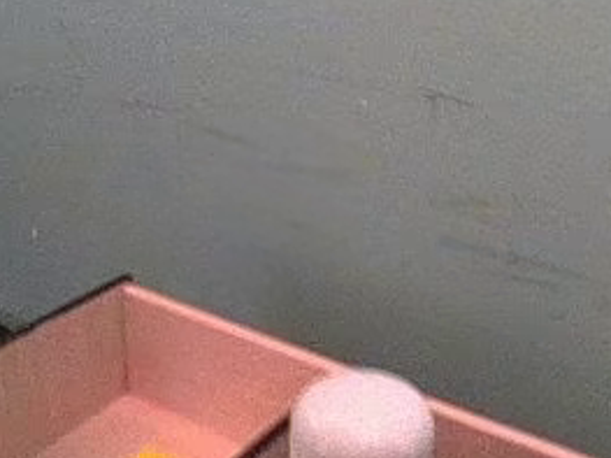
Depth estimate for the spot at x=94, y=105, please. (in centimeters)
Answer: Roughly 49.7 cm from the viewpoint.
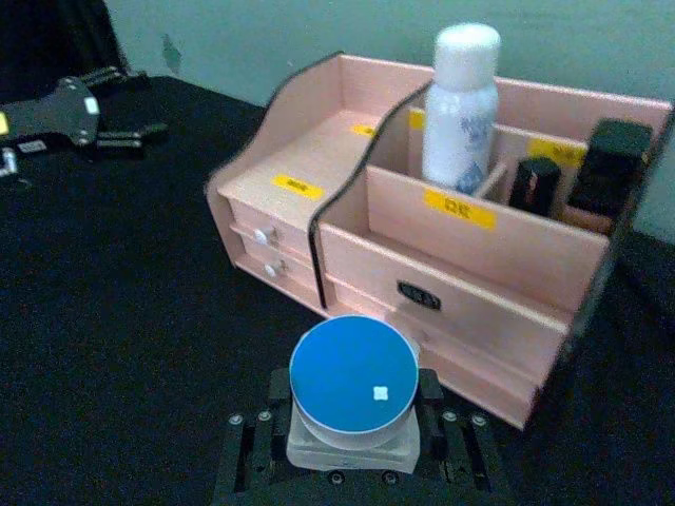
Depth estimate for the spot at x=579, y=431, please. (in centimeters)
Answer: Roughly 25.0 cm from the viewpoint.
